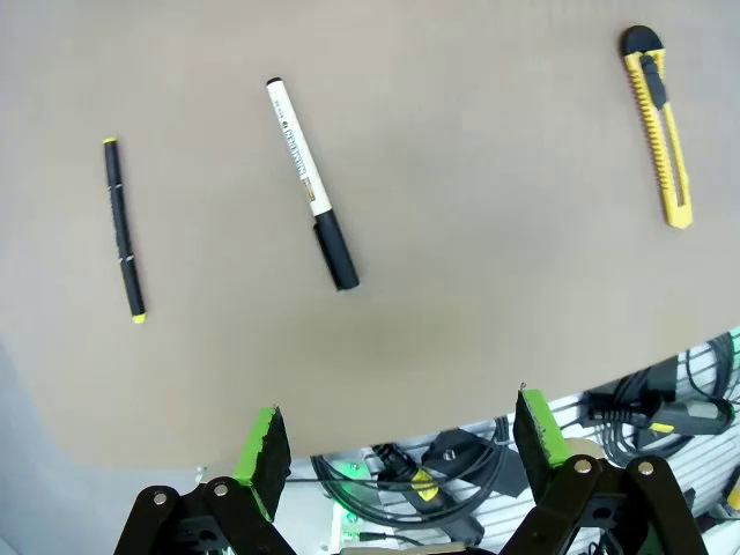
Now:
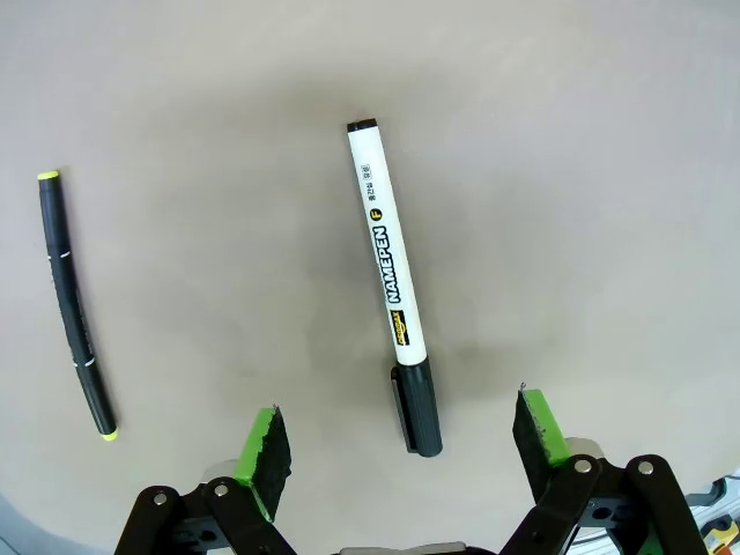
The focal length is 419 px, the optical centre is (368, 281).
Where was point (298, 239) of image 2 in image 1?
[251, 151]
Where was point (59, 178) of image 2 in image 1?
[116, 141]
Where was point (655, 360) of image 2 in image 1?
[522, 210]
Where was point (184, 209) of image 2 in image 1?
[189, 146]
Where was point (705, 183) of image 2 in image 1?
[517, 72]
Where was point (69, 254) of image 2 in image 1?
[121, 186]
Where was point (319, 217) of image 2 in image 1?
[261, 137]
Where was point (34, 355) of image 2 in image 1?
[90, 269]
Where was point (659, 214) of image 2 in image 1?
[480, 99]
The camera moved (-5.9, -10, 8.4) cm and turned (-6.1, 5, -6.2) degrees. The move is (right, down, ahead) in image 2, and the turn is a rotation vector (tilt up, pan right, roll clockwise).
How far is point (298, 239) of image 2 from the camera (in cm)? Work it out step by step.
In image 1: (251, 151)
Lens distortion: too large to triangulate
Depth ≈ 14.6 cm
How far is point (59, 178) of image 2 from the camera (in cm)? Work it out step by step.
In image 1: (116, 141)
Lens distortion: too large to triangulate
Depth ≈ 13.3 cm
